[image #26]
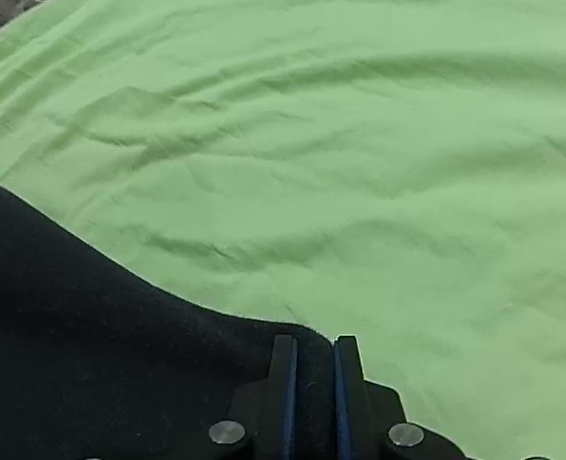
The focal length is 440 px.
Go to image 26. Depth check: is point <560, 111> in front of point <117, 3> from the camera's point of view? yep
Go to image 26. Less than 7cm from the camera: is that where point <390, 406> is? nope
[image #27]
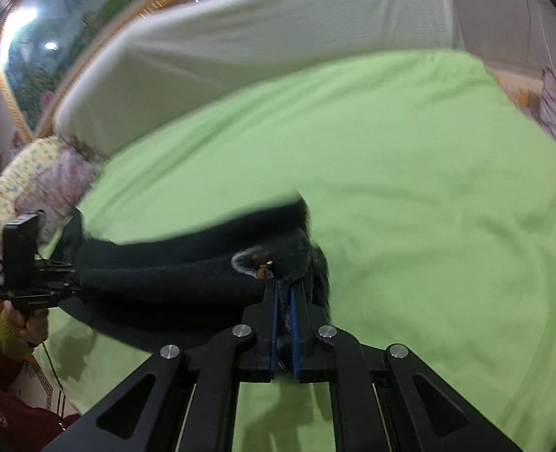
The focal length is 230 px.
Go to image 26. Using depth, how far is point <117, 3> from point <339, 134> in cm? Best guess: 23.6cm.
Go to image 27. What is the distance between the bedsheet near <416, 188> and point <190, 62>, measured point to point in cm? I'd say 54.1cm.
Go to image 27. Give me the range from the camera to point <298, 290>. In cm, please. I'd estimate 10.2cm.
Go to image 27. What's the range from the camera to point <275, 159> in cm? Roughly 26.1cm from the viewpoint.
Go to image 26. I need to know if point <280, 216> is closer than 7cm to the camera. nope
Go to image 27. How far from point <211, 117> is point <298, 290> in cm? Estimated: 43.8cm.
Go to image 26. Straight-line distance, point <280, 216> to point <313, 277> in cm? It's about 2.8cm.
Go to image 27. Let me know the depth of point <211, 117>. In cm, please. It's 42.8cm away.
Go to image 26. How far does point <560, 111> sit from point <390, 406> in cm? It's about 13.8cm.
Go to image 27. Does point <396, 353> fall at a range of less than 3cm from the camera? nope
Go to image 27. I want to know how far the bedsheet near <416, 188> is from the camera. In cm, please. Close to 17.4cm.
